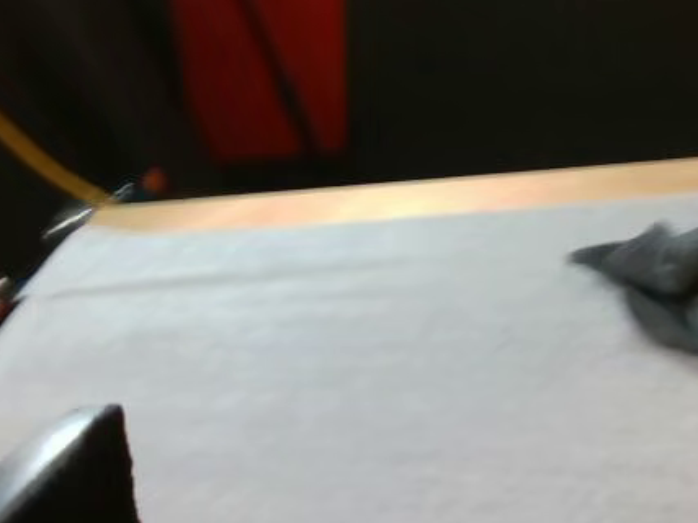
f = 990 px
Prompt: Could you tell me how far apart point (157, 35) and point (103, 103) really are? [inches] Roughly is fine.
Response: Best guess: 5 inches.

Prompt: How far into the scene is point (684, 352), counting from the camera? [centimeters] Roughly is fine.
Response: Maybe 63 centimeters.

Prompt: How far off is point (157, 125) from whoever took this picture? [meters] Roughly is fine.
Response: The depth is 1.49 meters.

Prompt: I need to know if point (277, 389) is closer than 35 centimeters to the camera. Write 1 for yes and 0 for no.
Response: 0

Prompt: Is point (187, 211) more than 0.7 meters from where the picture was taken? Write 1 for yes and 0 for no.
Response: 1

